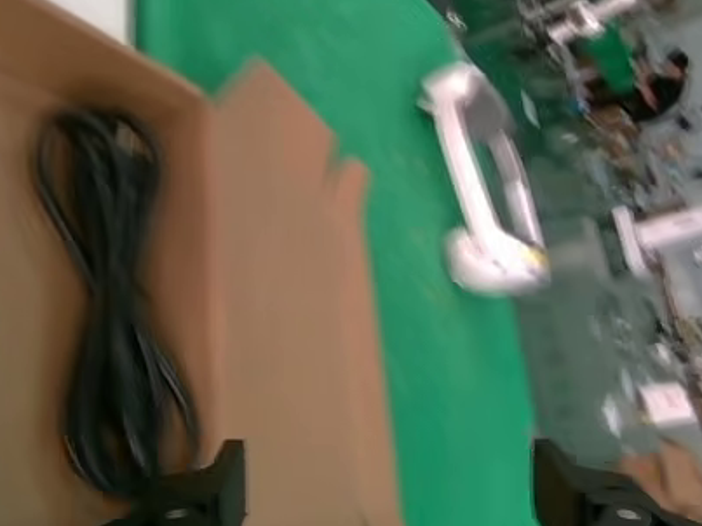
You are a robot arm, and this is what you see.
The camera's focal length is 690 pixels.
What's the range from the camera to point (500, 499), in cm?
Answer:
66.9 cm
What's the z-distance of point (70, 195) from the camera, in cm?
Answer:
33.8 cm
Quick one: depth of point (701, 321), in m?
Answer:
6.028 m
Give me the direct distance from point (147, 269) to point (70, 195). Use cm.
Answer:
5.5 cm
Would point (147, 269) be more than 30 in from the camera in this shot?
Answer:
nope
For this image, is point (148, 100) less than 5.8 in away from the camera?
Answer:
nope
